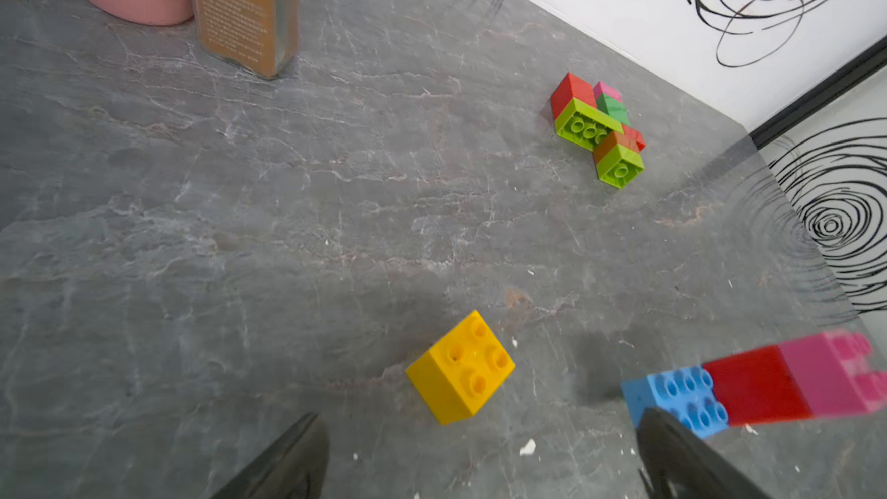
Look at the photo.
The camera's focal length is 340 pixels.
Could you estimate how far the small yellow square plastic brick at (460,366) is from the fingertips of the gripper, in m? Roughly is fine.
0.05 meters.
